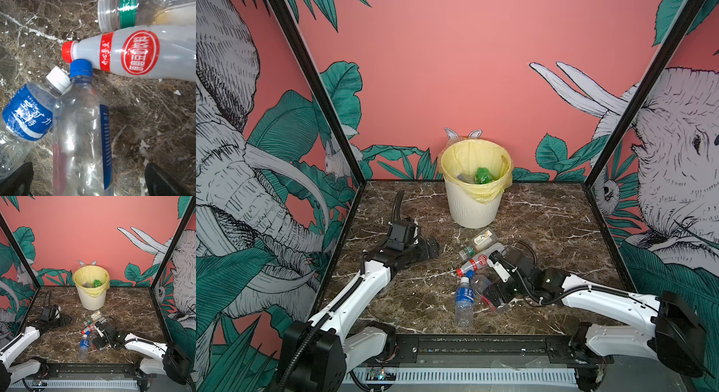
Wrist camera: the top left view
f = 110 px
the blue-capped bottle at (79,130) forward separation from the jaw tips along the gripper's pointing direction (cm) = 2.6
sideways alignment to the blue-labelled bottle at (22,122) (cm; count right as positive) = -7.5
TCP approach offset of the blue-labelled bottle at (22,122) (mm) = 49
